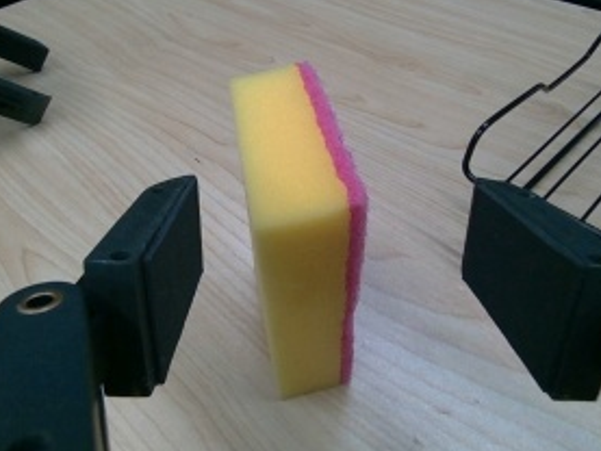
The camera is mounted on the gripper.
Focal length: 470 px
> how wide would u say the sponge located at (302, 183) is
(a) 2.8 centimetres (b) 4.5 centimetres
a
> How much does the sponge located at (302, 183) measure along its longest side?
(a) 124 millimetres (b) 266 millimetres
a
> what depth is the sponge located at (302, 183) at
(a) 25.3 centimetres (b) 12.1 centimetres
b
